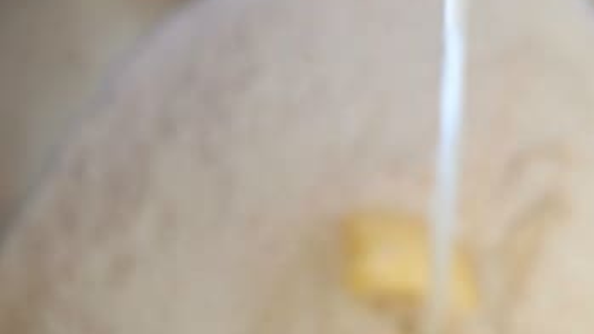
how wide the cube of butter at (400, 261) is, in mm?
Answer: About 21 millimeters, judging by the image.
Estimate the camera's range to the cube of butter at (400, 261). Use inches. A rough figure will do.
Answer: 20 inches or so.
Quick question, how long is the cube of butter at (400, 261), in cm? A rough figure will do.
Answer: It measures roughly 3 centimeters.
